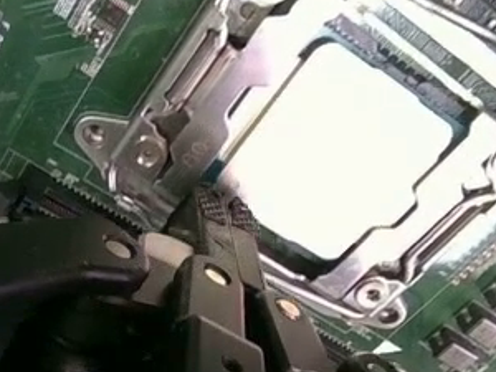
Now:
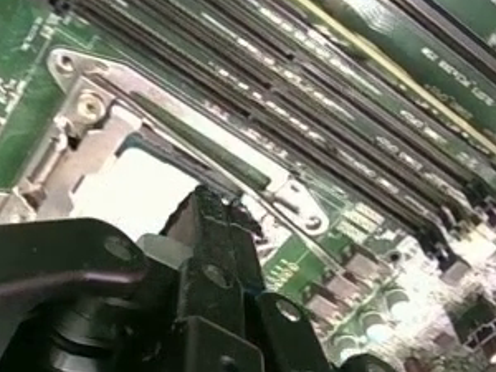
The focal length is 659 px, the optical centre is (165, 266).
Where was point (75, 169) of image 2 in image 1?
[236, 78]
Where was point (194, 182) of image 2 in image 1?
[406, 99]
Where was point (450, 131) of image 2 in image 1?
out of view
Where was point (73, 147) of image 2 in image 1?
[237, 46]
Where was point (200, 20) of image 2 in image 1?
out of view
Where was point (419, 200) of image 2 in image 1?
out of view
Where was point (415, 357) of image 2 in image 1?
out of view
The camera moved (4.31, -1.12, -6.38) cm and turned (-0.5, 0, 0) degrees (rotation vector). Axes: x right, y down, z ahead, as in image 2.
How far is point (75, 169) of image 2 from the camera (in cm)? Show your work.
In image 1: (236, 78)
Lens distortion: small
With the camera's turn undone = (236, 78) rotated by (0.5, 0, 0) degrees = (236, 72)
Disparity in x = 236 - 75 = 161 px
Pixels from centre = 236 - 165 = 71 px
Depth = (focal length × move right - pixels from centre × move ahead) / disparity = (659 × 4.31 - 71 × (-6.38)) / 161 = (2840.29 - (-452.98)) / 161 = 3293.27 / 161 = 20.5 cm
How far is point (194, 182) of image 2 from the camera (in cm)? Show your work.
In image 1: (406, 99)
Lens distortion: small
With the camera's turn undone = (406, 99) rotated by (0.5, 0, 0) degrees = (407, 93)
Disparity in x = 407 - 194 = 213 px
Pixels from centre = 407 - 165 = 242 px
Depth = (focal length × move right - pixels from centre × move ahead) / disparity = (659 × 4.31 - 242 × (-6.38)) / 213 = (2840.29 - (-1543.96)) / 213 = 4384.25 / 213 = 20.6 cm
